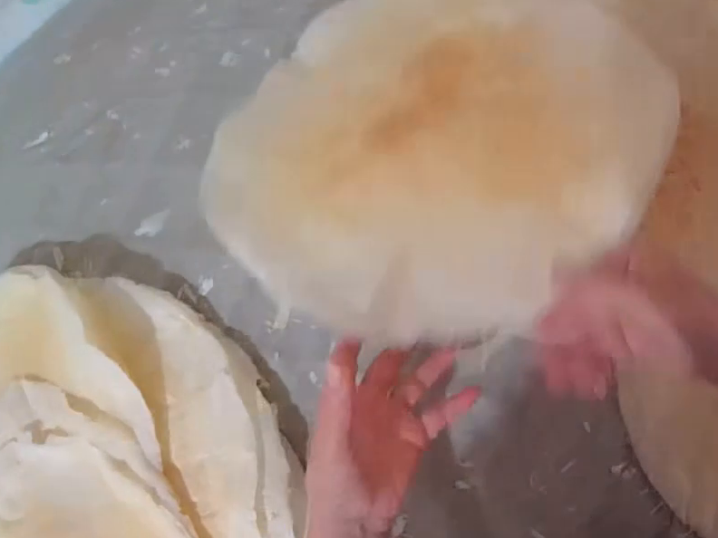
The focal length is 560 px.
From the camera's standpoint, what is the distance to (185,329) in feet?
1.553

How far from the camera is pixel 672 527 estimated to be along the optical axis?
0.347m

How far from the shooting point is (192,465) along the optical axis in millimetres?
444

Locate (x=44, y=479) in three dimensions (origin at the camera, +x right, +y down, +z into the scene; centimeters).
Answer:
(-32.0, 20.4, 46.5)

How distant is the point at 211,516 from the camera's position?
1.407 feet

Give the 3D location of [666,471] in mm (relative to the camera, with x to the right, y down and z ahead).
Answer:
(236, 157, 363)

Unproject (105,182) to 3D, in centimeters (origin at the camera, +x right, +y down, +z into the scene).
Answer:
(-27.9, -9.6, 56.1)

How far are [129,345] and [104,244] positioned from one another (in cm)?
12.6

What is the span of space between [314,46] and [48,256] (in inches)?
14.53

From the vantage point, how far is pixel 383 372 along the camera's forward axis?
371 millimetres

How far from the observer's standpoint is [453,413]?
363mm

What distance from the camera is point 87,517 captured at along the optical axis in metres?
0.446

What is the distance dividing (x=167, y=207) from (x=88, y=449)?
0.247m

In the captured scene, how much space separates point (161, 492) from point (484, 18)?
50.0 cm

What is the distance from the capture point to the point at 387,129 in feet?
1.370

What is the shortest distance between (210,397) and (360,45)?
0.337 m

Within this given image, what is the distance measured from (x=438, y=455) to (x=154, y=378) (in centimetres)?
25.9

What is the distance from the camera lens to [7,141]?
0.628 meters
